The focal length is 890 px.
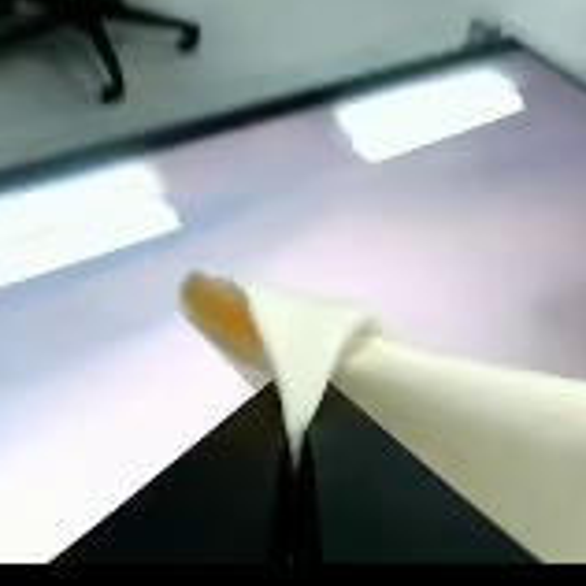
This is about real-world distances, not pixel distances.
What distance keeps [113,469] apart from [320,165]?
19.74 inches

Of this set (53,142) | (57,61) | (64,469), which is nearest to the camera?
(64,469)

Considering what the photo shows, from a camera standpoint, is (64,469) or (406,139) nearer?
(64,469)

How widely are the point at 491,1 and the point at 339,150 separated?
1.97m

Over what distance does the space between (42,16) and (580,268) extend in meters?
1.74

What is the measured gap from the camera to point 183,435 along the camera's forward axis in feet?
2.68

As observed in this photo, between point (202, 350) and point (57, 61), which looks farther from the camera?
point (57, 61)

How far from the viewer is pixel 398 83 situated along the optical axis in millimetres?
1280

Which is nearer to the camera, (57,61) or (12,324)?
(12,324)

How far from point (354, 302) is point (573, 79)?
62.2 centimetres

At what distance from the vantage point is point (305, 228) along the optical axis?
1037 mm

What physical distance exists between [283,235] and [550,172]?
1.306ft

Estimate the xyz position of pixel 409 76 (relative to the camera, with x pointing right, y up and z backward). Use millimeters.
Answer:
(171, 318, -1295)

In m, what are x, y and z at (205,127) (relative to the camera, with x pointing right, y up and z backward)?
(-0.112, 0.211, -1.135)

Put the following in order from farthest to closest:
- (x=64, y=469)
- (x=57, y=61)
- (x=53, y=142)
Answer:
(x=57, y=61) → (x=53, y=142) → (x=64, y=469)

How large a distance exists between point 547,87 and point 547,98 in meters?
0.03

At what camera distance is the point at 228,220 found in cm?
102.8

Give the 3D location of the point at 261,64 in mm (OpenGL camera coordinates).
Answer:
(-86, 626, -2427)

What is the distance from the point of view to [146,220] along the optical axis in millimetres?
1008

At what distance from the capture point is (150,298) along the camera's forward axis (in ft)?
3.04

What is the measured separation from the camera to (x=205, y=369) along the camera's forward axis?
2.859 ft

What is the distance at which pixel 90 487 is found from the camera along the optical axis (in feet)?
2.53

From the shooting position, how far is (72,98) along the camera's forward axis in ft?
7.25
